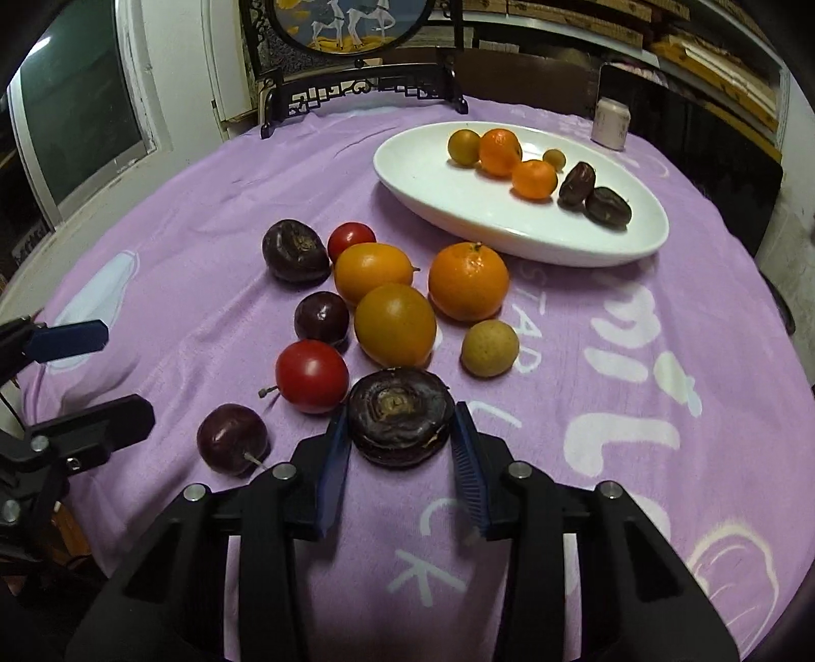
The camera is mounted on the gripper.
In this photo, of the wrinkled dark fruit and the purple cloth, the more distant one is the purple cloth.
The width across the wrinkled dark fruit works out to 38 millimetres.
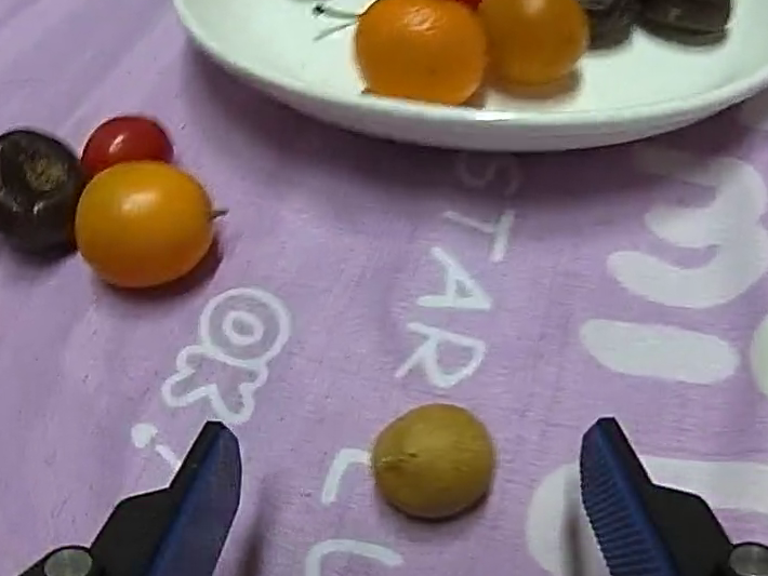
In this photo, of the dark plum and the small yellow-brown fruit @ (434,461), the more distant one is the dark plum.
The width across the small yellow-brown fruit @ (434,461) works out to 26 millimetres.
